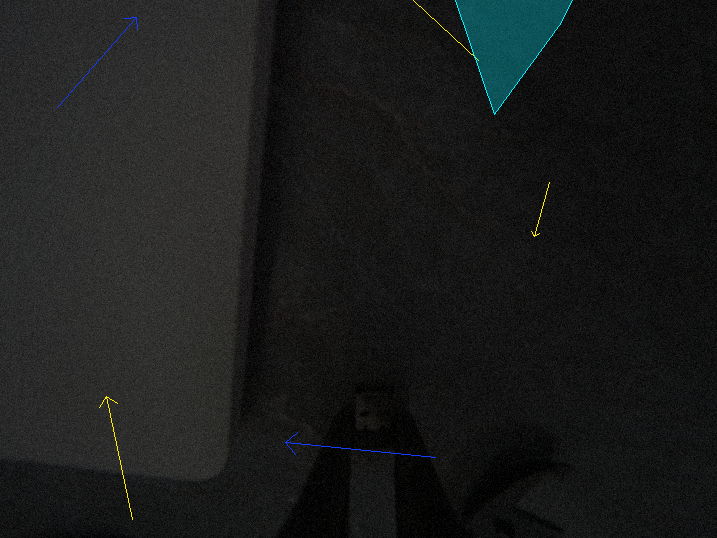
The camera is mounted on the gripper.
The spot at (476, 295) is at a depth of 8.1 cm.
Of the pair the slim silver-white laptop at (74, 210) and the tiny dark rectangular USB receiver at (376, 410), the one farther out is the tiny dark rectangular USB receiver.
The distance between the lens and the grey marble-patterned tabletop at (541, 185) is 7.1 cm.
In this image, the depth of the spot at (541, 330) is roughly 8.5 cm.
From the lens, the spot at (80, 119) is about 5.5 cm away.
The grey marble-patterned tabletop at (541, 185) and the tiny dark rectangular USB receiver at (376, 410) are 7.2 cm apart.
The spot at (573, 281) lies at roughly 8.0 cm from the camera.
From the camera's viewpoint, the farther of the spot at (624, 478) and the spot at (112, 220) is the spot at (624, 478).
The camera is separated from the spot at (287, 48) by 6.1 cm.
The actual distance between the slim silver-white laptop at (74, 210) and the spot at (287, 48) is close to 5.2 cm.
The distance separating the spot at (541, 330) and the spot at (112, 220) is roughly 10.8 cm.
